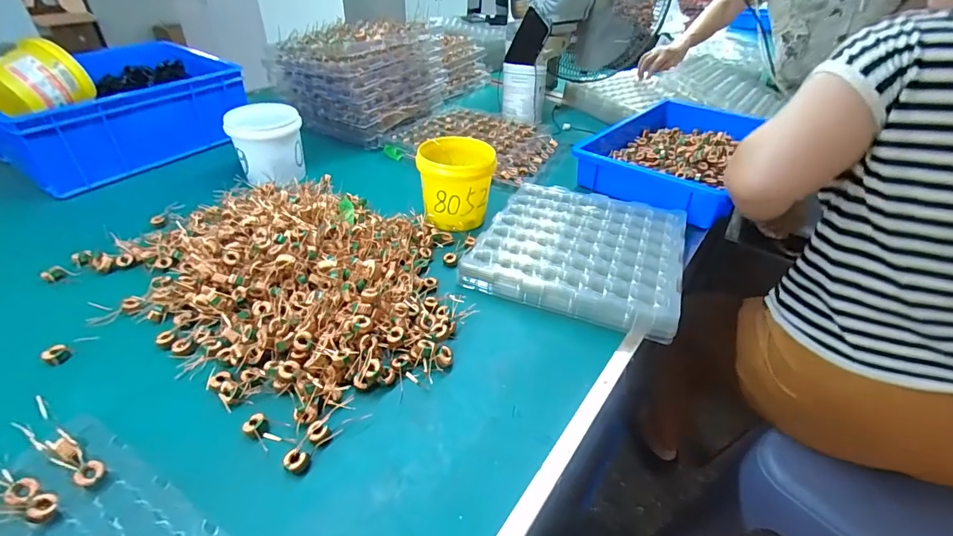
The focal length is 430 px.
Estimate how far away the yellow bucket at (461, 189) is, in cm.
71.8
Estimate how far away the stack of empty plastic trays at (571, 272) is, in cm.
66.3
